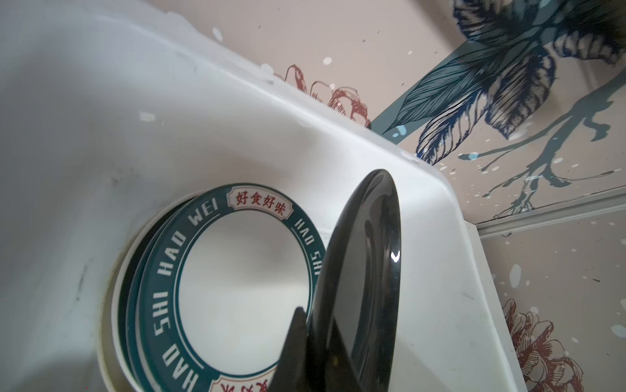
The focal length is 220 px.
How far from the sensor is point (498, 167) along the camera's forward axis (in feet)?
1.637

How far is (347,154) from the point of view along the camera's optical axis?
0.241 meters

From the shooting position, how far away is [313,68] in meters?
0.302

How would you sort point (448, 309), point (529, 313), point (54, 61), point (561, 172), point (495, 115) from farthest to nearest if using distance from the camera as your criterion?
point (529, 313) → point (561, 172) → point (495, 115) → point (448, 309) → point (54, 61)

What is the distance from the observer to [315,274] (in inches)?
9.91

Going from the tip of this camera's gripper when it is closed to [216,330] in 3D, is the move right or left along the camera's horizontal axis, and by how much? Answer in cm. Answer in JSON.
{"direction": "left", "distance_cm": 7.5}

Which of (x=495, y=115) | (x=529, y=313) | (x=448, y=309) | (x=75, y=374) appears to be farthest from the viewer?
(x=529, y=313)

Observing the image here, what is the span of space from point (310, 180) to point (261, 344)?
0.166 meters

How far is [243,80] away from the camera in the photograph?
0.525 ft

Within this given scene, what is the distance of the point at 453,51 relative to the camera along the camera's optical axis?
28.7 centimetres

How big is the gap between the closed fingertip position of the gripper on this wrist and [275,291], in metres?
0.136

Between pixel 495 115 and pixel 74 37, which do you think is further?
pixel 495 115

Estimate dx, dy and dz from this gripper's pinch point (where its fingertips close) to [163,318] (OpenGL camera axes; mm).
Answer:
(-100, -29, -55)

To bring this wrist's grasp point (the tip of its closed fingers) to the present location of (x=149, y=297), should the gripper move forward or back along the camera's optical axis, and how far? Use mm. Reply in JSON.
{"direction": "forward", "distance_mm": 51}

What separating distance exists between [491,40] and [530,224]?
656mm

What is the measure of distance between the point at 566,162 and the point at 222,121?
696 mm

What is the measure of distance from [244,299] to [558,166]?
69.5 centimetres

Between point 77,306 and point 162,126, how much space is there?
147 millimetres

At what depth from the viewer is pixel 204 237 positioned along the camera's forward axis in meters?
0.187

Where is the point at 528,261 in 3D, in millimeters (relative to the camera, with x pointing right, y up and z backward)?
(651, -196, -658)

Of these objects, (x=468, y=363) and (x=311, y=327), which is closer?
(x=311, y=327)

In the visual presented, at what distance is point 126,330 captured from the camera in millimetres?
137

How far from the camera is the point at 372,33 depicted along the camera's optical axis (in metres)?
0.267

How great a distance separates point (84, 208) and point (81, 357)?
4.29 inches

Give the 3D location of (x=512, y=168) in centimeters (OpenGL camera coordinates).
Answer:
(46.1, 4.9, -50.4)

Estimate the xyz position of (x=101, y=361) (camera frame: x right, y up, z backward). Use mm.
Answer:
(-141, -107, -148)

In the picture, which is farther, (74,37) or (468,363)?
(468,363)
